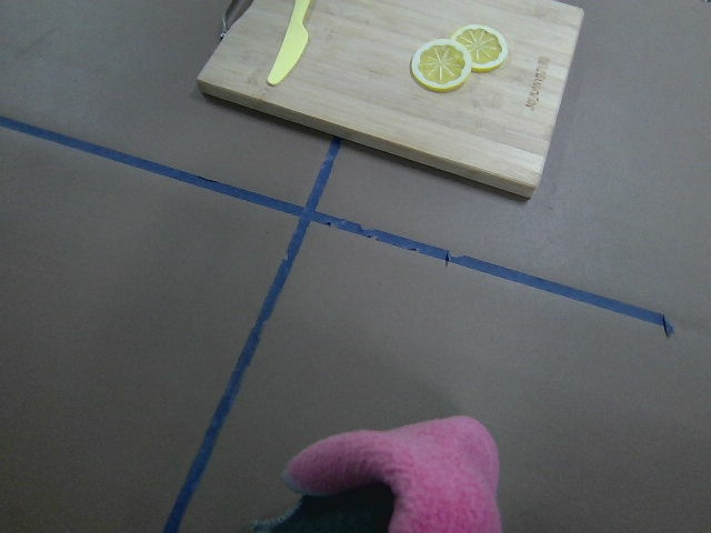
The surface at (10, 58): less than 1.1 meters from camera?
yep

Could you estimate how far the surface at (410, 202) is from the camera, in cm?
Somewhere near 45 centimeters.

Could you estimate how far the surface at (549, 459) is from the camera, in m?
It's roughly 0.37 meters from the lens.

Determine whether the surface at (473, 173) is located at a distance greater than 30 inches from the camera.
nope

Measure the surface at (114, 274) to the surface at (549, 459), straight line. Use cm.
About 36 centimeters.

